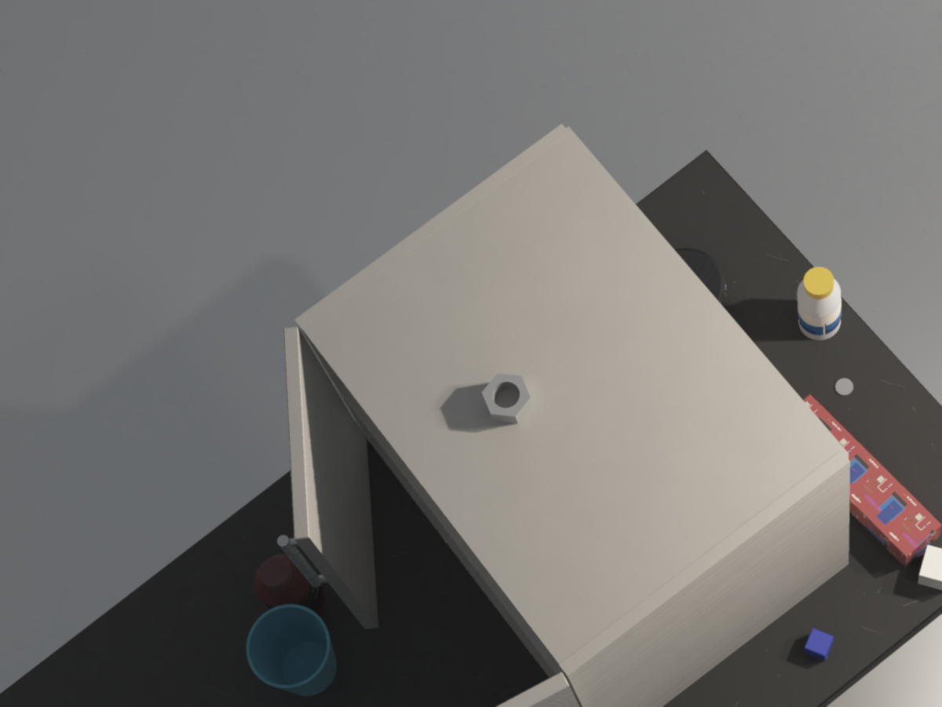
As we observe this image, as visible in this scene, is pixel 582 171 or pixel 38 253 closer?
pixel 582 171

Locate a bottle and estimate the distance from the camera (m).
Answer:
(286, 585), 2.400 m

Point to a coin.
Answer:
(844, 386)

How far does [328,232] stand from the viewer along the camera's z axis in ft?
11.130

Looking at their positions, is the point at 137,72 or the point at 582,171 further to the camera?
the point at 137,72

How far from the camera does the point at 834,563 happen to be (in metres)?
2.389

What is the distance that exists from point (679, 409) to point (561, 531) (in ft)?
0.497

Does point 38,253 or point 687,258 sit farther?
point 38,253

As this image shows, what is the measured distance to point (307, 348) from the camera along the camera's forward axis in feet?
7.409

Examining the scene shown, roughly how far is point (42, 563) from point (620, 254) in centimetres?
135.4

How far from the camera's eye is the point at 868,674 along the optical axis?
3.075 m

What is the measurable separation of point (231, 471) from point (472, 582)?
879 millimetres

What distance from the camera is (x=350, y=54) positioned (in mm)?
3483

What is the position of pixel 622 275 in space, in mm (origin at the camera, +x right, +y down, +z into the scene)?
(138, -71, 2195)

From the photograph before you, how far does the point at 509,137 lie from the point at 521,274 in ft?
3.990

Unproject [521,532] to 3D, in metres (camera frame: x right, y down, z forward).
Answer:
(0.045, 0.157, 2.126)

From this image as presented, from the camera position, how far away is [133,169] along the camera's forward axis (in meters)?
3.471

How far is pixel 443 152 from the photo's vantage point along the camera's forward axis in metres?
3.409

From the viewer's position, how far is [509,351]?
218.5 centimetres
